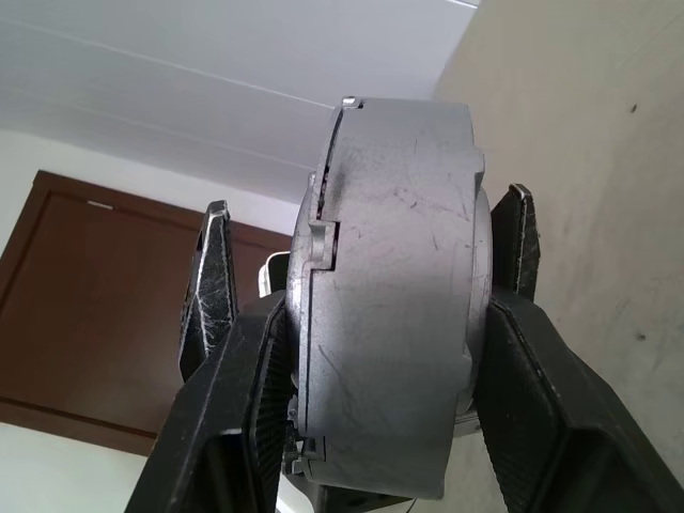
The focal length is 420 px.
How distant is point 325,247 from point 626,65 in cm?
27.2

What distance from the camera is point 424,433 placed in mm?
79

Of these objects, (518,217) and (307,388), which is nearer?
(307,388)

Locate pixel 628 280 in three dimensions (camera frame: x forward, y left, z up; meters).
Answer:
(0.202, -0.141, -0.011)

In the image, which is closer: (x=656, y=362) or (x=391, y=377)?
(x=391, y=377)

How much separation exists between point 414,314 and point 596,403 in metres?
0.031

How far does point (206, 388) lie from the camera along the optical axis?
0.065 m

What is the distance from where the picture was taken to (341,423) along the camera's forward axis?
0.080 meters

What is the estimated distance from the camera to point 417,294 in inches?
3.04

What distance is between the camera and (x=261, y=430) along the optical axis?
0.210ft

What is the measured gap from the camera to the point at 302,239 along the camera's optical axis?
3.32 inches

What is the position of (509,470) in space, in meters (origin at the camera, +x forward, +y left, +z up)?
(0.071, -0.029, -0.036)

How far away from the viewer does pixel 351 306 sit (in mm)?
78

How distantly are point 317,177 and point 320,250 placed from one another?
0.017m

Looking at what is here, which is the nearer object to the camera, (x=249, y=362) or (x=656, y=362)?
(x=249, y=362)

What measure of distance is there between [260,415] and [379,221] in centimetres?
4.1

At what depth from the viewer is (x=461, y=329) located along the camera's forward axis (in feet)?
0.250
